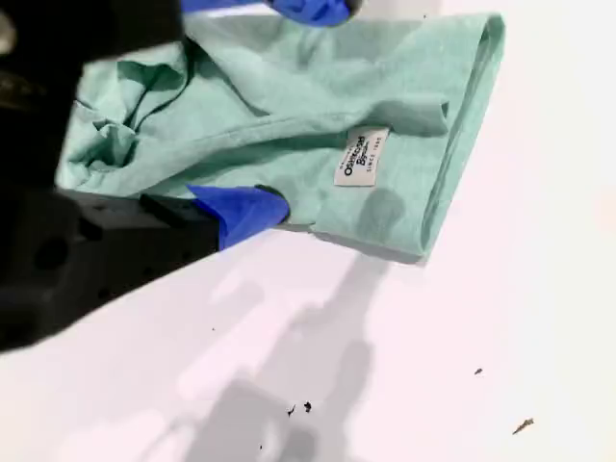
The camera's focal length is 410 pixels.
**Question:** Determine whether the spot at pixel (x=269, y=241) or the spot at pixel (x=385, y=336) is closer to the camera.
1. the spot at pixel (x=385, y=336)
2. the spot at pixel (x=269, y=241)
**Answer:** 1

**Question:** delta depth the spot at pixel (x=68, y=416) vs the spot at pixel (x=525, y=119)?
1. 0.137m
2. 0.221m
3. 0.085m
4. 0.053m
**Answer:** 4

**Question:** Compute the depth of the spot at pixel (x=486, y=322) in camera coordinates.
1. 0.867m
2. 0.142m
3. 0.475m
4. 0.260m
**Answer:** 2

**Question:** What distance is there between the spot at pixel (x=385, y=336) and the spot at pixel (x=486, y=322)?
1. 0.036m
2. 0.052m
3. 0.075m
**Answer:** 1

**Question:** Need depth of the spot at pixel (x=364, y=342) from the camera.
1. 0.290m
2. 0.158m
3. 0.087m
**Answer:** 2

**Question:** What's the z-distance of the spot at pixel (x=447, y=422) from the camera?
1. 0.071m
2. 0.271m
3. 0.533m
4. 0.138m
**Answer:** 4

